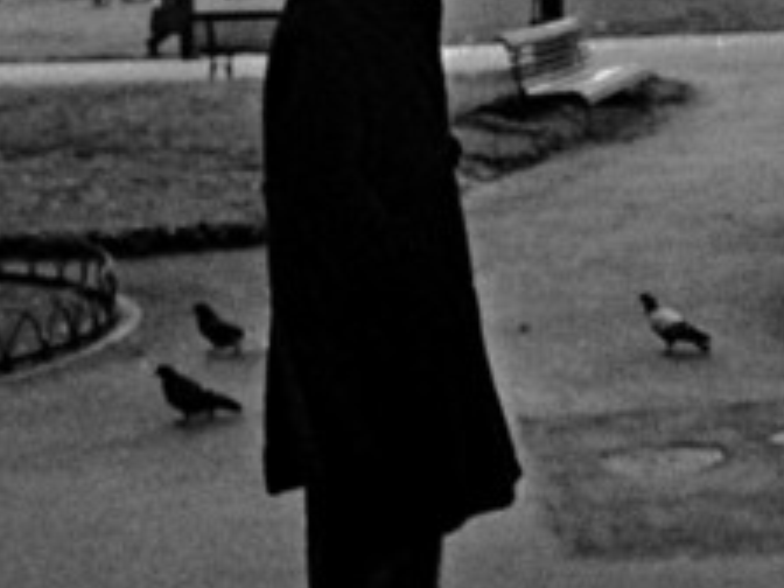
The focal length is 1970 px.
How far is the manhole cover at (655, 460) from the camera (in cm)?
642.6
